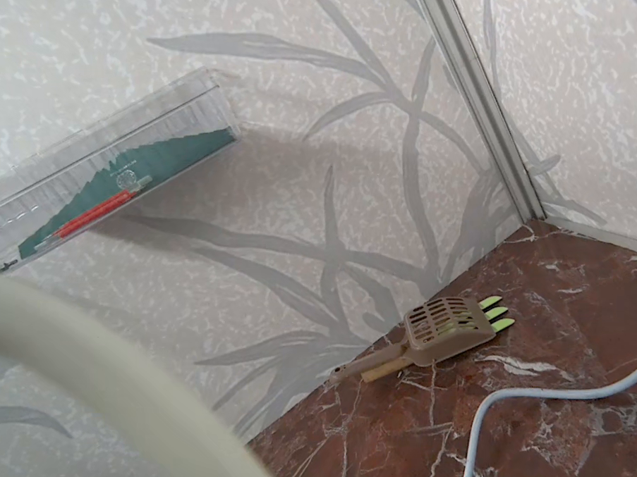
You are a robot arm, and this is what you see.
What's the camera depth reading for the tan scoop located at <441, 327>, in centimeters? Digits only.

53.3

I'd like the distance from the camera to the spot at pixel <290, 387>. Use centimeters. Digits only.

71.3

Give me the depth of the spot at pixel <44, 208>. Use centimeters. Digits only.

53.3

